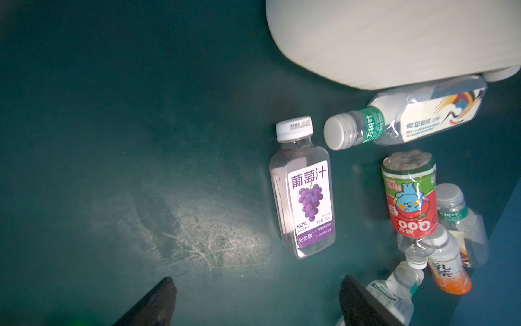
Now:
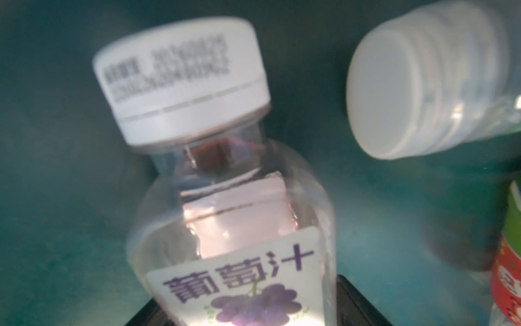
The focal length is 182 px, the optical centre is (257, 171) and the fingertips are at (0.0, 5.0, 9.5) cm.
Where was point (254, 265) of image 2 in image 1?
[312, 172]
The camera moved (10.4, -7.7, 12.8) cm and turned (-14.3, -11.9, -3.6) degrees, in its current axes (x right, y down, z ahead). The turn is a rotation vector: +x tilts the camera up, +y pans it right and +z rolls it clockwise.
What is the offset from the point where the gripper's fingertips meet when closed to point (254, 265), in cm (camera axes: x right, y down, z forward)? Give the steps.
Match in image 1: (312, 172)
Lens distortion: small
With the camera's turn undone = (312, 172) rotated by (14.3, 11.9, 3.6) degrees = (361, 129)
Disparity in y = 129 - 265 = -136 px
Pixels from centre = 129 - 171 = -42 px
Depth = (focal length * move down - pixels from centre * move ahead) / disparity = (182 * (-7.7) - (-42) * 12.8) / (-136) = (-1401.4 - (-537.6)) / (-136) = -863.8 / (-136) = 6.4 cm
Right of the camera: about -0.1 cm
Down from the camera: about 3.0 cm
From the fingertips = (right, down, depth) - fingertips = (-0.1, 3.0, 6.4) - (0.0, 5.0, 9.5) = (-0.1, -2.0, -3.1) cm
Between the fingers? no
